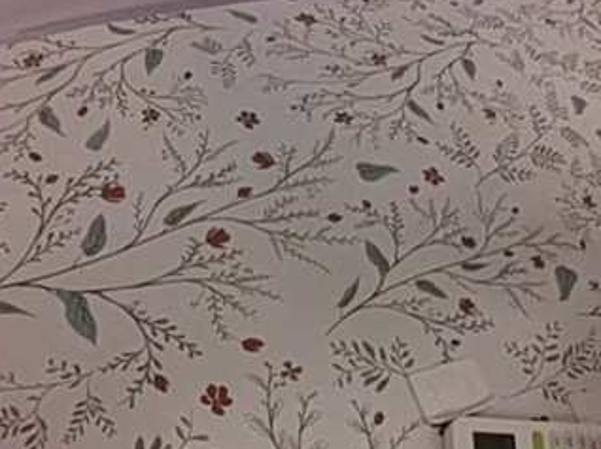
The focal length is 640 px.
How far does the surface at column 600, row 80 lie from the point of view of this shot?
roughly 24.3 in
need distance the surface at column 600, row 80 to the surface at column 566, row 400
roughly 15.3 in
From where this photo was taken, how far away is the surface at column 569, row 248?
roughly 18.1 in
What's the straight distance from the surface at column 203, row 344 over to the surface at column 220, row 327?
roughly 0.6 in
What's the depth of the surface at column 566, row 400 in this frame?
roughly 14.9 in
